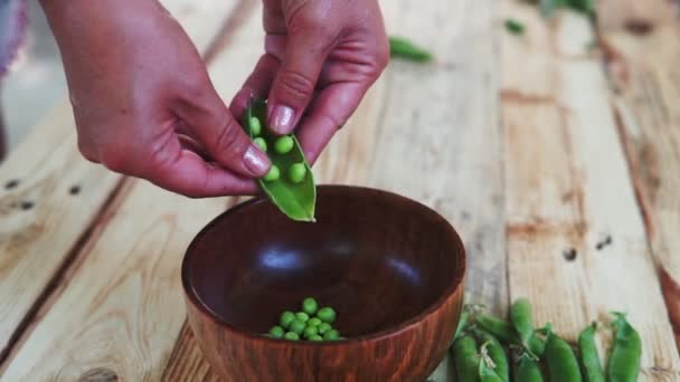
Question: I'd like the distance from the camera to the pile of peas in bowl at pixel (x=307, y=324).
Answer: Approx. 0.608 m.

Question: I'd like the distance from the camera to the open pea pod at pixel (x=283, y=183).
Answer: Approx. 0.632 m.

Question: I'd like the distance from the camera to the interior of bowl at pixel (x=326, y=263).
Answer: Approx. 0.655 m.

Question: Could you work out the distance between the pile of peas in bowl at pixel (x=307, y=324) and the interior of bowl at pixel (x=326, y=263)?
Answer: Approx. 0.055 m.

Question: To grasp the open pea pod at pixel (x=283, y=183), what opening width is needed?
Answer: Approx. 0.026 m.

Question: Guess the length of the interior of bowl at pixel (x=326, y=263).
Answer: Approx. 0.140 m.

